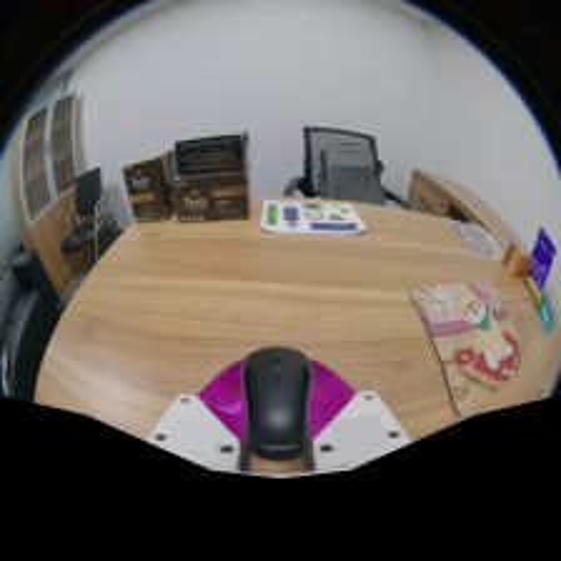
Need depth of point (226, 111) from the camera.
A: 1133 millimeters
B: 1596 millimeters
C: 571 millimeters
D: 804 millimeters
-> A
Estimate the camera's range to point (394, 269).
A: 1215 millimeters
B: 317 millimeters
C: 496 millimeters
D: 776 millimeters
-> B
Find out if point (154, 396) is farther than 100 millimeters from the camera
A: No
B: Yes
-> B
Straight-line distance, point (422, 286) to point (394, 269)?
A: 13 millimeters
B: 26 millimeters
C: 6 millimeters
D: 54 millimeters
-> D
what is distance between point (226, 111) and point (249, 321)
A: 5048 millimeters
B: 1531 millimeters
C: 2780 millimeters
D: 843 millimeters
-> B
